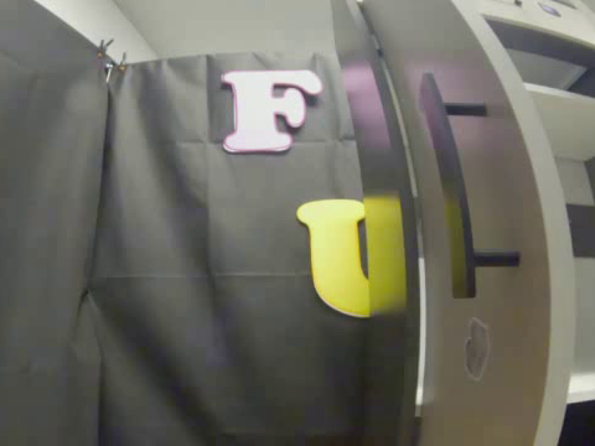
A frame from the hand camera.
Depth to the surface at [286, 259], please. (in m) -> 0.893m.
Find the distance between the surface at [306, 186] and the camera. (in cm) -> 98.3cm.
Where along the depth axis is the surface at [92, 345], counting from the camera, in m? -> 0.753m.
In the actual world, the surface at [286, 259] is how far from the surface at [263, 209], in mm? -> 152mm.
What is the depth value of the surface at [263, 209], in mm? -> 949mm.
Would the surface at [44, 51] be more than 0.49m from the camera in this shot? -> Yes.
